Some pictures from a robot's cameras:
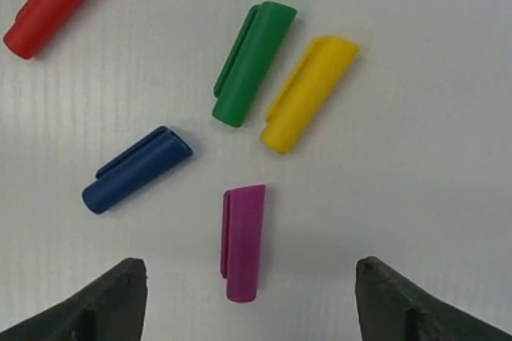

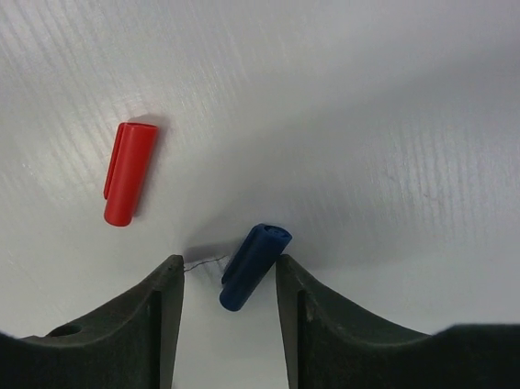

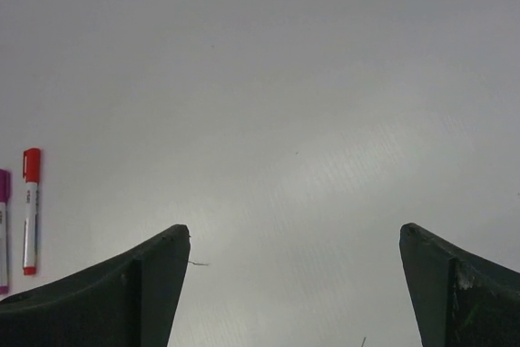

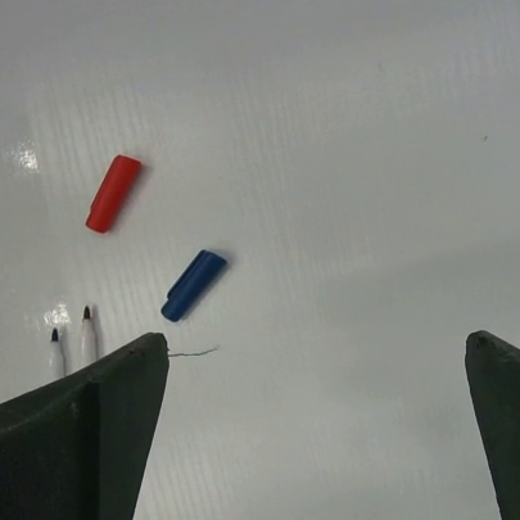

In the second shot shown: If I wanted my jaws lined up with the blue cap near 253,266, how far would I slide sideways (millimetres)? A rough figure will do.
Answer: 10 to the right
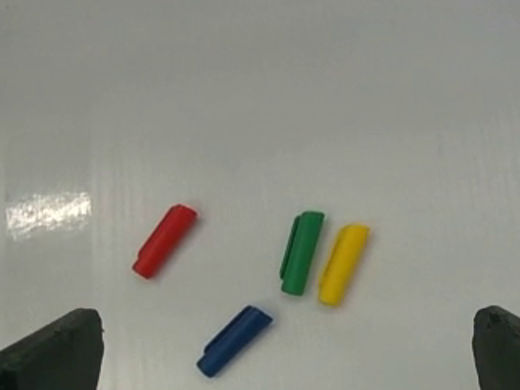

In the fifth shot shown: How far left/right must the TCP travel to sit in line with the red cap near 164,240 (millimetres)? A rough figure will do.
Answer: 61 to the left
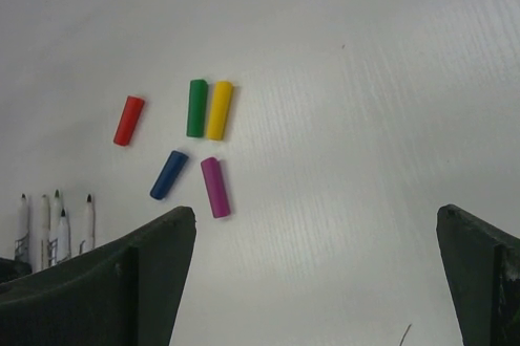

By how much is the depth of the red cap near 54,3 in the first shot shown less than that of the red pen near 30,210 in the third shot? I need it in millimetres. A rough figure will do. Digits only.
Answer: 205
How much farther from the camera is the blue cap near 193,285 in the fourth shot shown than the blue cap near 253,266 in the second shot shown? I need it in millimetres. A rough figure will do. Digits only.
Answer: 105
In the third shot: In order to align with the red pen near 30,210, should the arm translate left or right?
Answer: left
